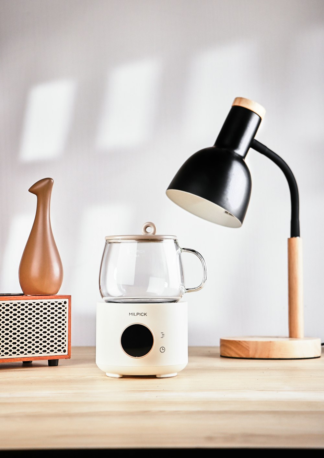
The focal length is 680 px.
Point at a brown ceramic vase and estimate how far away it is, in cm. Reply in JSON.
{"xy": [40, 248], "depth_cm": 104.2}
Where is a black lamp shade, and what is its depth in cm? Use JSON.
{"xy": [219, 173], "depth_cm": 101.0}
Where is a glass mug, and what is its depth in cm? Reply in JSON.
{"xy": [144, 268], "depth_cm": 93.6}
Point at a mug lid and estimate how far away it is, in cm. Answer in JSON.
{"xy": [144, 235], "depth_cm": 94.4}
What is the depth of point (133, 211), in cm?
125.3
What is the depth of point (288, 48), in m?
1.265
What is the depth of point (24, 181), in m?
1.258
